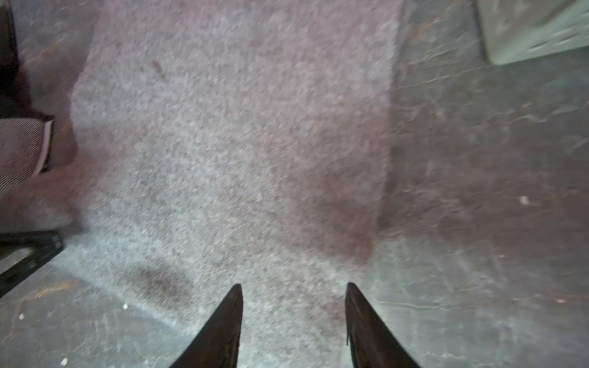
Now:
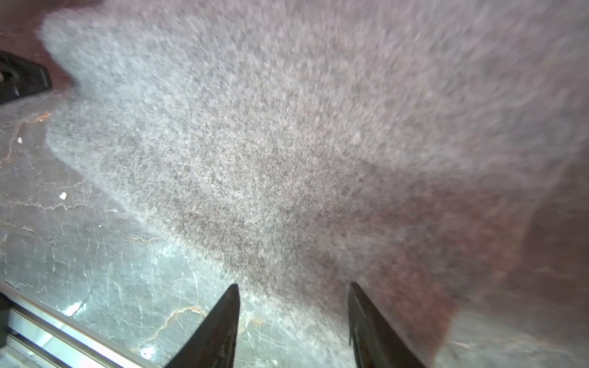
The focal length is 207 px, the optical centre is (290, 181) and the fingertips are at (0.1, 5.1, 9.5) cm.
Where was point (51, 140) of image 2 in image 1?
[52, 313]
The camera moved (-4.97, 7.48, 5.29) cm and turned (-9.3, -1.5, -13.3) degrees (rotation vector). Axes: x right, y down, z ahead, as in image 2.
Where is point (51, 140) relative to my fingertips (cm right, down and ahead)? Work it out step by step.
In image 1: (52, 313)
Lens distortion: small, but non-square pixels can throw off triangulation
Depth by eye ≈ 19.9 cm
Right of the camera ≈ -23.1 cm
Down from the camera ≈ -3.7 cm
From the fingertips = (right, down, depth) - fingertips = (-23.1, -3.7, 19.9) - (0.1, 5.1, 9.5) = (-23.2, -8.8, 10.4) cm
Would closing now pinch that exact spot? no
